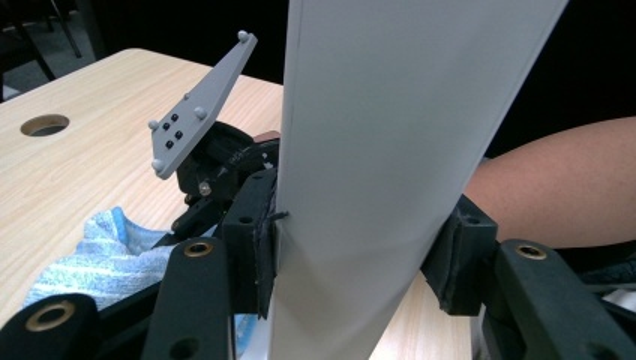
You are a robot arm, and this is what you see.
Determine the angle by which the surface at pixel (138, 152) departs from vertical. about 90 deg
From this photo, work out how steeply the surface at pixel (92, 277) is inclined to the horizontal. about 16 deg
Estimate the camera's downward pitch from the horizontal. about 42 deg
